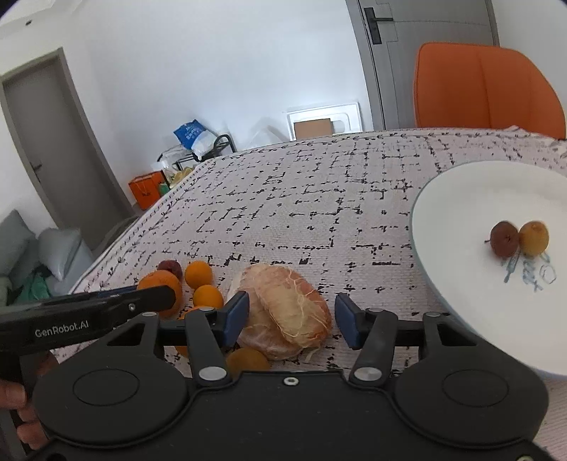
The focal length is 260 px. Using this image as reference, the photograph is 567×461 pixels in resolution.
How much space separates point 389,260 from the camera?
186 millimetres

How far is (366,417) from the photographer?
0.139 ft

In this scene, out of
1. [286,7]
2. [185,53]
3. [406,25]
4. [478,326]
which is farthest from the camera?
[185,53]

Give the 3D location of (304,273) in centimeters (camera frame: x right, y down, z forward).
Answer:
(1.0, 3.0, 20.0)

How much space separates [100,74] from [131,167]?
103.6 centimetres

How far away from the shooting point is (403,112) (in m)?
1.352

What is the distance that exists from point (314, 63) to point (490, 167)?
1497 millimetres

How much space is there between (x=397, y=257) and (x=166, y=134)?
2.245 metres

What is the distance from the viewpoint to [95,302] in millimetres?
117

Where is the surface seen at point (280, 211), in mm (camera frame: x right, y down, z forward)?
(-10, -23, 271)

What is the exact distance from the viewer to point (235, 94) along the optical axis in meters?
1.591

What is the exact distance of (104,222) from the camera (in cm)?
217.6

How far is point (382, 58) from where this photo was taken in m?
1.188

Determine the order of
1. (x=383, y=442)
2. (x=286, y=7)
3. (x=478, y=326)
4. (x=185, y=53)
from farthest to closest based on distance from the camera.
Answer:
(x=185, y=53) > (x=286, y=7) > (x=478, y=326) > (x=383, y=442)

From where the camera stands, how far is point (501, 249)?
5.50 inches

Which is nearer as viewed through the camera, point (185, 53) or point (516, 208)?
point (516, 208)

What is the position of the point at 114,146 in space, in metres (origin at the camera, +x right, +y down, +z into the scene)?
(-1.757, -0.876, 2.113)

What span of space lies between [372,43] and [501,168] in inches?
55.92

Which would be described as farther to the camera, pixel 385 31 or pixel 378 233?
pixel 385 31

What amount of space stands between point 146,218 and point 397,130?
1.405 ft

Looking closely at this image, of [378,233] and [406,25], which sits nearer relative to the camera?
[378,233]

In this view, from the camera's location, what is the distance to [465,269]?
0.150 metres

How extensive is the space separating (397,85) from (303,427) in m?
1.630
